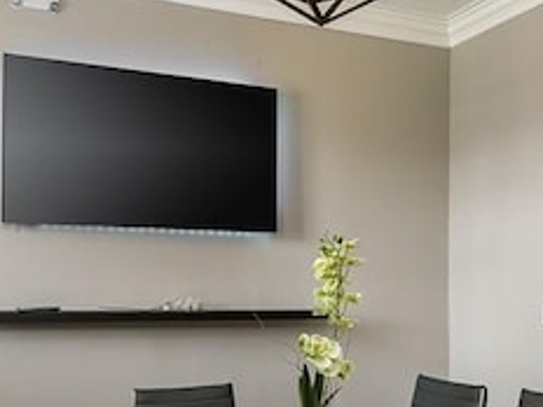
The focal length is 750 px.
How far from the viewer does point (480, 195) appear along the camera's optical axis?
453cm

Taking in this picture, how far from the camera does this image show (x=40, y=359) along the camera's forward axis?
3854 mm

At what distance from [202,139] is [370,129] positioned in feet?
3.64

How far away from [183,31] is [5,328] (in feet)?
6.04

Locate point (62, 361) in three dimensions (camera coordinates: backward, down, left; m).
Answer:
(-3.89, 0.82, 1.06)

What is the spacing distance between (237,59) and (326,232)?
1108mm

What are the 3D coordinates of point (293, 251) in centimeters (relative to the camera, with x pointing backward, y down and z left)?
(-441, 29, -14)

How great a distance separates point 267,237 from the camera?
4.38m

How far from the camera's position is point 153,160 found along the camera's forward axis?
4.09 m

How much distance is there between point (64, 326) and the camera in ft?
12.7

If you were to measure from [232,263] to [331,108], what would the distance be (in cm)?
112

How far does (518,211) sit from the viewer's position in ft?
13.7

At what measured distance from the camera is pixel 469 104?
471 cm

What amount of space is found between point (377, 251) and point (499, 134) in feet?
3.29

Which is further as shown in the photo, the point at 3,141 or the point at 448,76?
the point at 448,76

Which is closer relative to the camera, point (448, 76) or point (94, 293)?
point (94, 293)

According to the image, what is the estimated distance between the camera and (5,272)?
3.84 m

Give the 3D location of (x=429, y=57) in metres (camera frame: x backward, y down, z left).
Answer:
(-4.88, -0.92, -1.03)

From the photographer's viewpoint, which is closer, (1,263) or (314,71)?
(1,263)

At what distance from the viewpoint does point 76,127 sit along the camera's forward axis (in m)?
3.96

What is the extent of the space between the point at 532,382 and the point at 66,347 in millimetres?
2488
